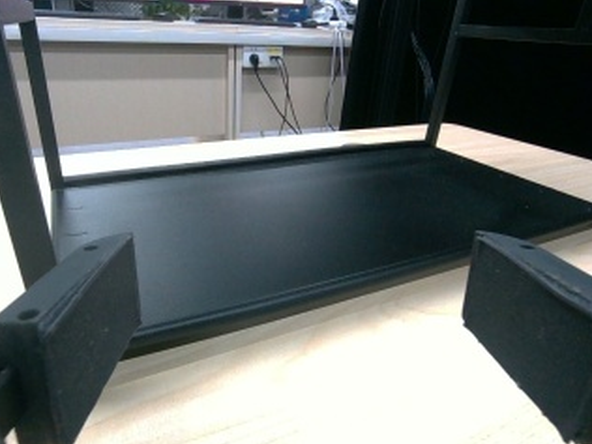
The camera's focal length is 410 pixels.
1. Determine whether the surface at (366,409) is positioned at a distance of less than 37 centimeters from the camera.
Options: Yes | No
Yes
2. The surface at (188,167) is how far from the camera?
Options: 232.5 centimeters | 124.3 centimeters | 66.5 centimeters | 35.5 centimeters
35.5 centimeters
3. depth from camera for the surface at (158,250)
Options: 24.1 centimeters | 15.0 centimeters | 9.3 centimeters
24.1 centimeters
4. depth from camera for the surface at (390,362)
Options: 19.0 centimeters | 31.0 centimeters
19.0 centimeters
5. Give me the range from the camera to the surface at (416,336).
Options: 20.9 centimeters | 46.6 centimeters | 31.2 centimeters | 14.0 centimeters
20.9 centimeters
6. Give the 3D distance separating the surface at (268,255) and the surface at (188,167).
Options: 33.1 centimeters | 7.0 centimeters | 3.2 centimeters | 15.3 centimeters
15.3 centimeters
